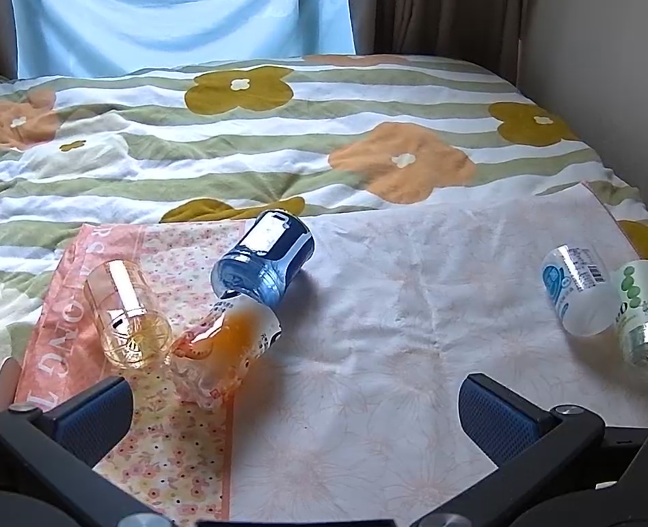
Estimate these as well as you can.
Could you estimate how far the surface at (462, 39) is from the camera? ~151.6 cm
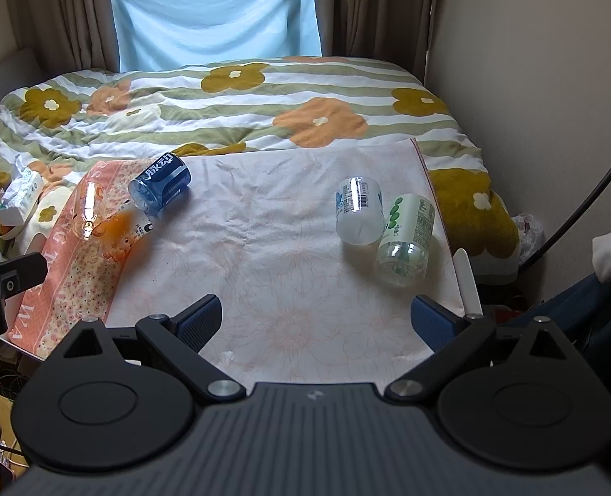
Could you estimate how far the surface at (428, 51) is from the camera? ~120.9 cm
